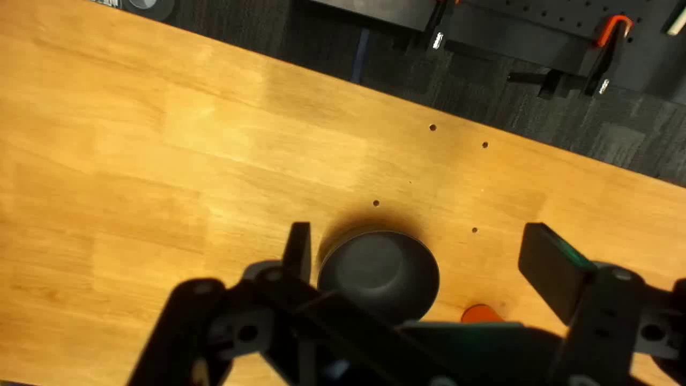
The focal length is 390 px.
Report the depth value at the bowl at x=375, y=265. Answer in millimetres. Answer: 603 millimetres from the camera.
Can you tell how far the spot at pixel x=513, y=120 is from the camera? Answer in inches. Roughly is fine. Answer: Estimated at 56 inches.
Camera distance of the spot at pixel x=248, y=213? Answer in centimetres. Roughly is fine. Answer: 57 centimetres.
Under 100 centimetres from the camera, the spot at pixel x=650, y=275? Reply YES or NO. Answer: YES
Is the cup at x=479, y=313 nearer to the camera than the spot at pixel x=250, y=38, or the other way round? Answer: The cup at x=479, y=313 is the nearer one.
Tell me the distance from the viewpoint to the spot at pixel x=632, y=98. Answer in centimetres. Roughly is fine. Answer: 142 centimetres, roughly.
